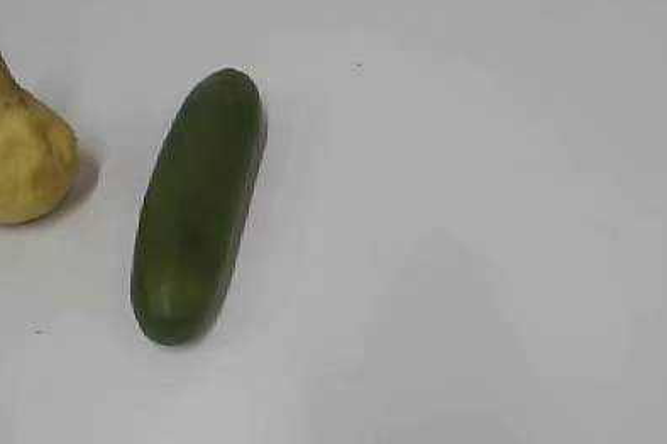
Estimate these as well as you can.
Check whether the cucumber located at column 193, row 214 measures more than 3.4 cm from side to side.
yes
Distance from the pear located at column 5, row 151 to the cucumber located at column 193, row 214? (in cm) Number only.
9.4
